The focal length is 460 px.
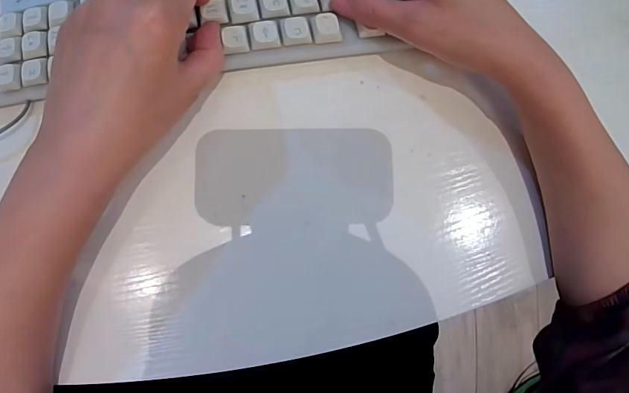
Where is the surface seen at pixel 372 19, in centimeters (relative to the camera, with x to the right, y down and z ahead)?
(3.7, -9.6, 24.4)

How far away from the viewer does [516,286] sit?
0.293 metres

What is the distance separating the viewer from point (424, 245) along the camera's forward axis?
0.924 feet

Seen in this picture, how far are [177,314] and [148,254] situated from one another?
4.1cm

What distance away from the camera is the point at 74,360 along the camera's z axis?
24.6cm

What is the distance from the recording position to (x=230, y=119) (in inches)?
10.61

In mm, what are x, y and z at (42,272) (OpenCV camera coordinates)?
(-126, 40, 188)

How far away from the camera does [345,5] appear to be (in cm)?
25.2

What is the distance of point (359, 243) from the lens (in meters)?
0.277

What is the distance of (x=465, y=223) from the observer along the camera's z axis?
11.28 inches

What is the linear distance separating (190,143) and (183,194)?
1.20 inches

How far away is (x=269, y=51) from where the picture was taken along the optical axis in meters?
0.260

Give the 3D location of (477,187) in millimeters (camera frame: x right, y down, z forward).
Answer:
(109, -3, 290)

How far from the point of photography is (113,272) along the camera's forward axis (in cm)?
25.1
